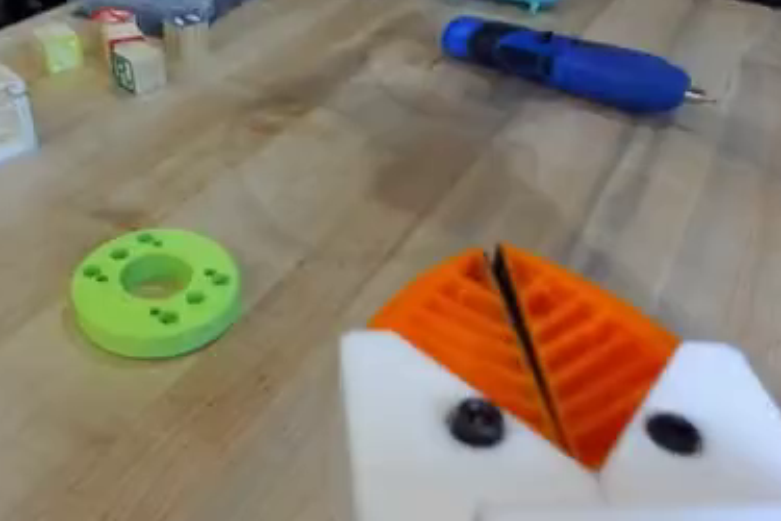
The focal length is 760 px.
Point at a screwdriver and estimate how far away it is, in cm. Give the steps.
Position in the image: (605, 73)
Edge pixels: (442, 34), (705, 99)
Span in the image = sqrt((705 - 442)^2 + (99 - 34)^2) = 271 px
Physical span: about 22.7 cm
Depth = focal length * physical span / span in the image = 760 * 22.7 / 271 = 63.7 cm
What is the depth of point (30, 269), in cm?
43.6
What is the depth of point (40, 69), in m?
0.638
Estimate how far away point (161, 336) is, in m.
0.372
